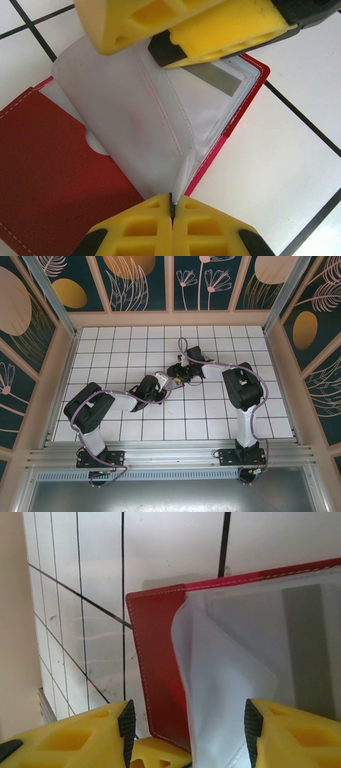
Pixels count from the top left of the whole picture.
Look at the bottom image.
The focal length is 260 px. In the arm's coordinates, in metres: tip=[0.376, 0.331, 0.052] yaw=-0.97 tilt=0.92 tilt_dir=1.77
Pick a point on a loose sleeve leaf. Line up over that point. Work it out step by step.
Loose sleeve leaf: at (222, 681)
Going straight down, the gripper lands at: (243, 689)
Gap right in the image ≈ -0.011 m
Gap up in the image ≈ 0.000 m
Image right, in the arm's axes = (cos(yaw), sin(yaw)) = (cos(-0.97), sin(-0.97)) = (0.565, -0.825)
Image up, in the arm's axes = (-sin(yaw), cos(yaw)) = (0.825, 0.565)
Move = gap right × image right + gap up × image up = -0.011 × (0.565, -0.825) + 0.000 × (0.825, 0.565) = (-0.006, 0.009) m
New position = tip + move = (0.376, 0.331) + (-0.006, 0.009) = (0.370, 0.340) m
Length of the move = √((-0.006)² + 0.009²) = 0.011 m
Lined up already (within 0.02 m)? 0.011 < 0.02, so yes
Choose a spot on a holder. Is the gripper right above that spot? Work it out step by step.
Holder: at (155, 655)
Going straight down, the gripper lands at: (243, 689)
Gap right in the image ≈ -0.067 m
Gap up in the image ≈ 0.002 m
Image right, in the arm's axes = (cos(yaw), sin(yaw)) = (cos(-0.97), sin(-0.97)) = (0.565, -0.825)
Image up, in the arm's axes = (-sin(yaw), cos(yaw)) = (0.825, 0.565)
Move = gap right × image right + gap up × image up = -0.067 × (0.565, -0.825) + 0.002 × (0.825, 0.565) = (-0.036, 0.056) m
New position = tip + move = (0.376, 0.331) + (-0.036, 0.056) = (0.340, 0.387) m
Length of the move = √((-0.036)² + 0.056²) = 0.067 m
Lined up (within 0.02 m)? 0.067 ≥ 0.02, so no
